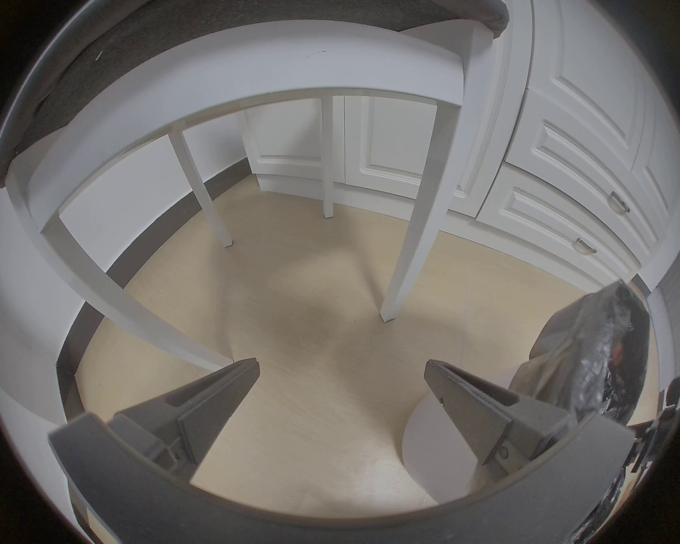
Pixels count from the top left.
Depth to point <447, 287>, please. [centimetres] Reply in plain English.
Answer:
Point <447, 287> lies at roughly 40 centimetres from the camera.
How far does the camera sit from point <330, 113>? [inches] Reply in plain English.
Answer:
Point <330, 113> is at a depth of 13 inches.
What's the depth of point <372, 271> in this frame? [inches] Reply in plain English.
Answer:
Seen from the camera, point <372, 271> lies at a depth of 17 inches.
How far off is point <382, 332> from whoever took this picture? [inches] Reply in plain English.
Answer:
The range from the camera to point <382, 332> is 14 inches.
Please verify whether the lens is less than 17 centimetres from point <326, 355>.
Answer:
No
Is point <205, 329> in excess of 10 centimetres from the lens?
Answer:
Yes
